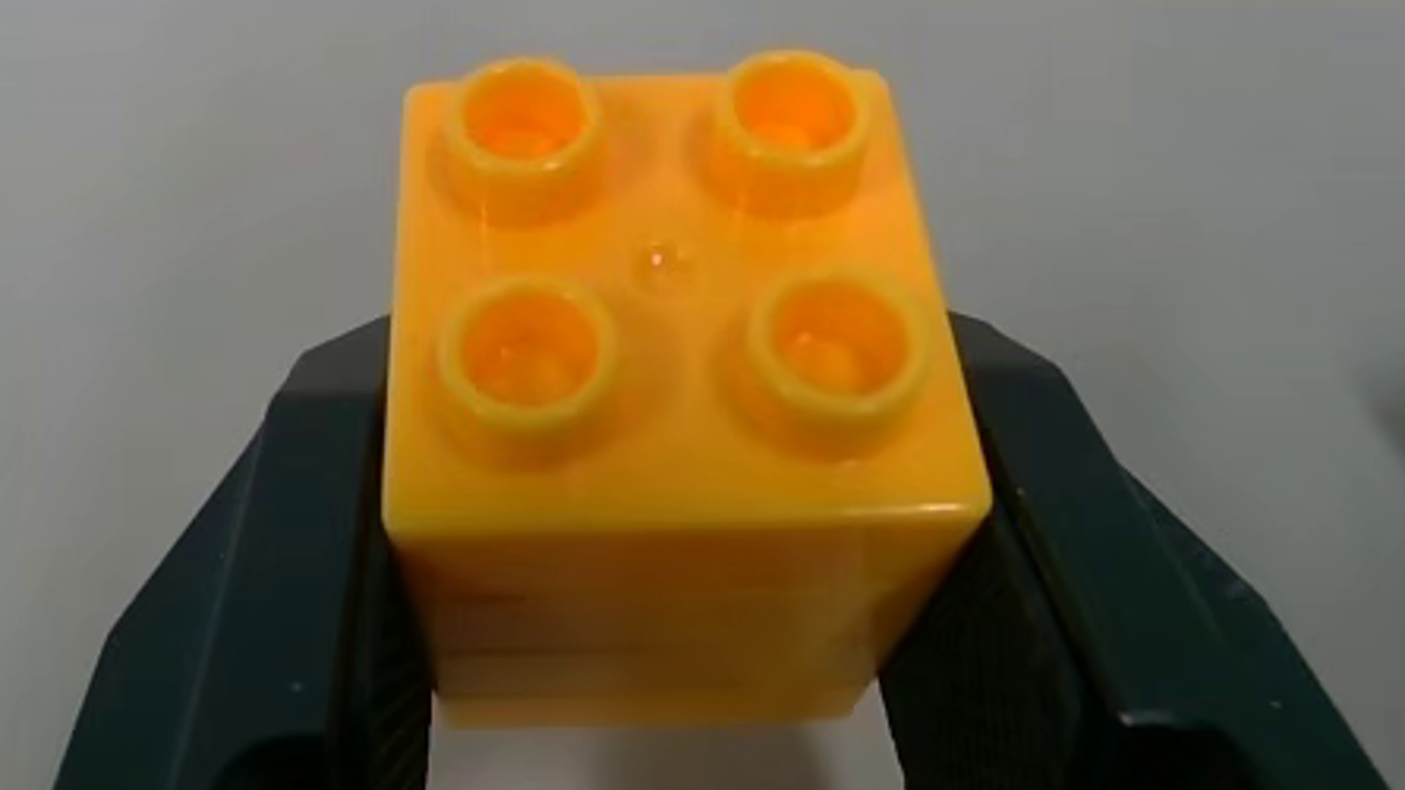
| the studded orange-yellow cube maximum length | 5 cm. |
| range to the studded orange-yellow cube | 7 cm. |
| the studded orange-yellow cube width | 3 cm. |
